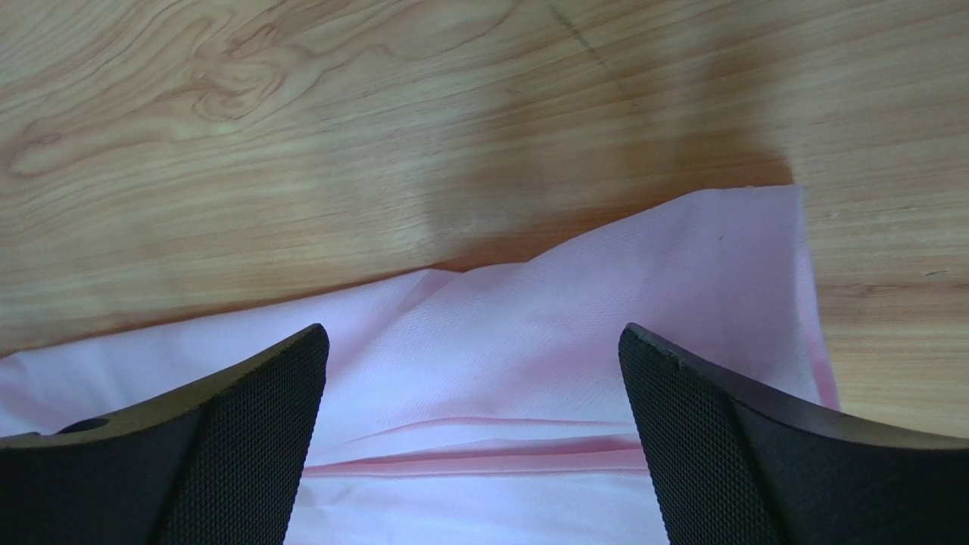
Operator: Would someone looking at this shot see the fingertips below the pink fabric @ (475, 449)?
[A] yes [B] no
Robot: [B] no
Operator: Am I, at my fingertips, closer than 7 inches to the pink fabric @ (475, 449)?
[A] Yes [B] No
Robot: [A] Yes
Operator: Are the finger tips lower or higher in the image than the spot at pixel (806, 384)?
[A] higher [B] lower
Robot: [A] higher
